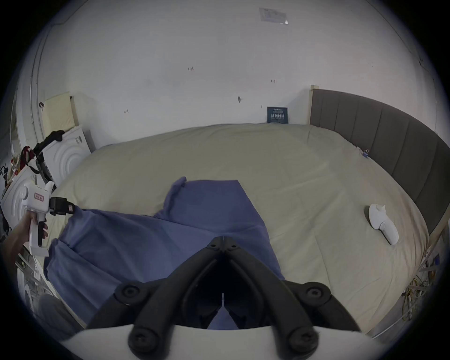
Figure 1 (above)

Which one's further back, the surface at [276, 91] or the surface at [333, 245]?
surface at [276, 91]
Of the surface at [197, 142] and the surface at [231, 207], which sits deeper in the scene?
surface at [197, 142]
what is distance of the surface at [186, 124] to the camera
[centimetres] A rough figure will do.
98
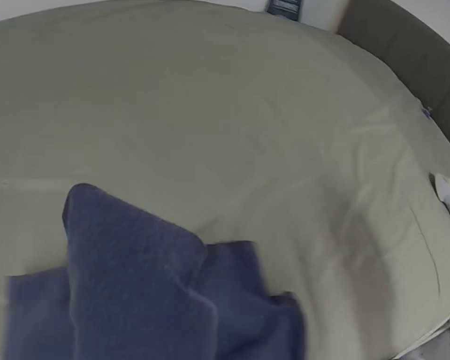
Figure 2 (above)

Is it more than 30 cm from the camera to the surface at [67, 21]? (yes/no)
yes
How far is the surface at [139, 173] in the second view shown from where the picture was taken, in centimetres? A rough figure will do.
30
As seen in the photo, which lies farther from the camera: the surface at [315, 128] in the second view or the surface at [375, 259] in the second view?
surface at [315, 128] in the second view
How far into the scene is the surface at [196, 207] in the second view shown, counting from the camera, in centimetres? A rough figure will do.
29
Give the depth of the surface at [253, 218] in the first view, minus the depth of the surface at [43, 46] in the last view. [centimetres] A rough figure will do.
-23
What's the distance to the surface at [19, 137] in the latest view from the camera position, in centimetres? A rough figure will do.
28
